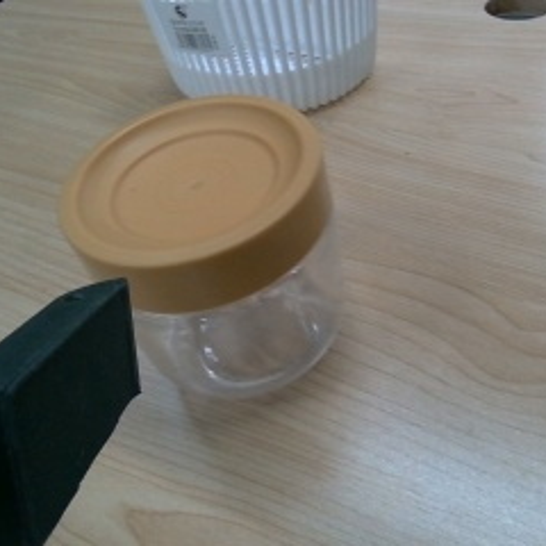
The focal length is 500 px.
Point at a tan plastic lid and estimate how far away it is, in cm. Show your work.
Location: (194, 208)
Edge pixels: (84, 262), (320, 144)
Span in the image = sqrt((320 - 84)^2 + (262 - 144)^2) = 264 px
Real span ≈ 7.2 cm
Depth = focal length * real span / span in the image = 500 * 7.2 / 264 = 13.6 cm
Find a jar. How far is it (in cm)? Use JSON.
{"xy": [285, 51], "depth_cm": 28.2}
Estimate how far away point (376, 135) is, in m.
0.289
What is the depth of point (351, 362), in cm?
19.2
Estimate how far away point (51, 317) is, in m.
0.077
